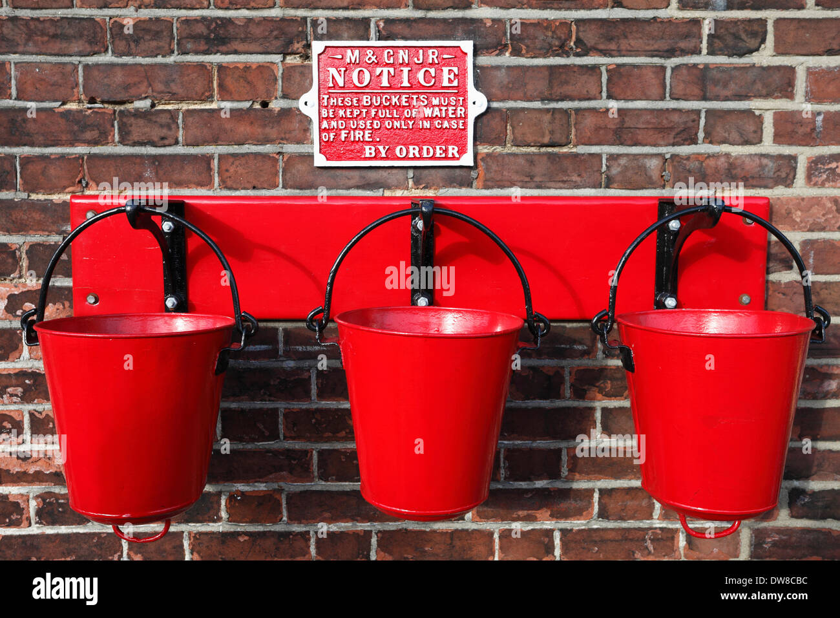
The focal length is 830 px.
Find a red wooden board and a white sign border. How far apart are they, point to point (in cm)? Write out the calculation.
Red wooden board: pixel (484, 276), depth ≈ 142.3 cm
White sign border: pixel (472, 106), depth ≈ 144.1 cm
Offset across the image ≈ 29.7 cm
Depth offset = 144.1 - 142.3 = 1.8 cm
Straight-line distance = sqrt(offset across the image^2 + depth offset^2) = sqrt(29.7^2 + 1.8^2) = 29.8 cm
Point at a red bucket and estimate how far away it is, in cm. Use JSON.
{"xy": [134, 401], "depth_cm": 120.3}
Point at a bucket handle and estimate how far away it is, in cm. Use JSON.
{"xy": [532, 317], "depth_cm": 128.3}
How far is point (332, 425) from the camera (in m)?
1.493
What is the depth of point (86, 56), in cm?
142.3
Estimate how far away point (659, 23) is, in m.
1.434
